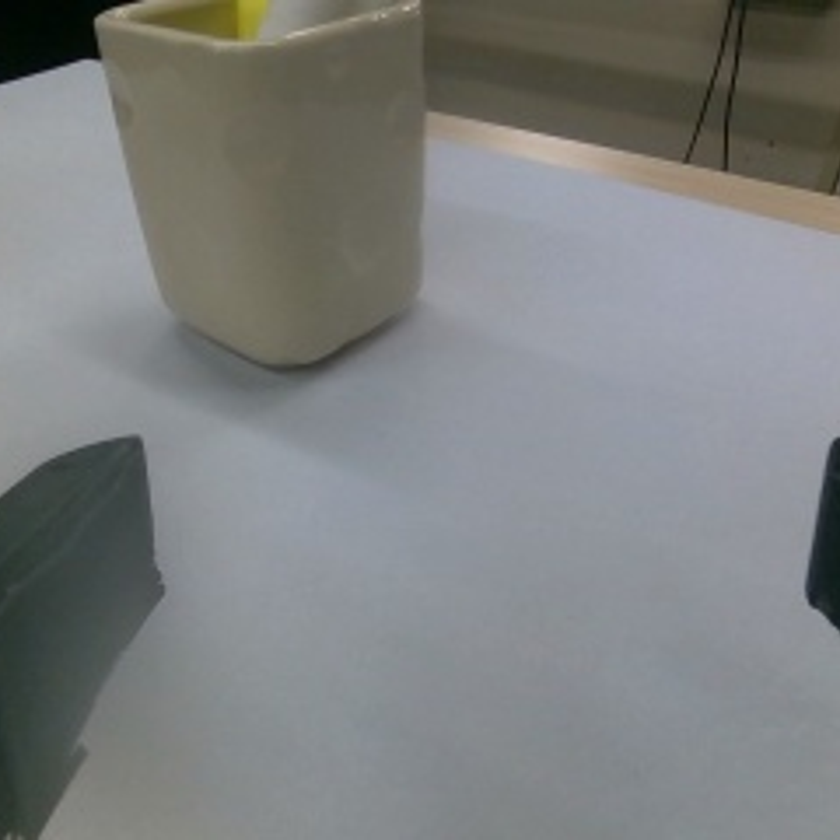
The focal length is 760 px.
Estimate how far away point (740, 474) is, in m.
0.223
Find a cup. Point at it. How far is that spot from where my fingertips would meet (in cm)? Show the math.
Where the fingertips would meet: at (471, 463), depth ≈ 11.2 cm
Cup: at (271, 124), depth ≈ 20.5 cm
Forward = object depth - fingertip depth = 20.5 - 11.2 = 9.3 cm
Right of the fingertips ≈ -4.7 cm
Down from the fingertips ≈ -8.6 cm
Total distance = √(forward² + right² + down²) = √(9.3² + (-4.7)² + (-8.6)²) = 13.5 cm
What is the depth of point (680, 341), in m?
0.277
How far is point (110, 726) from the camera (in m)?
0.163
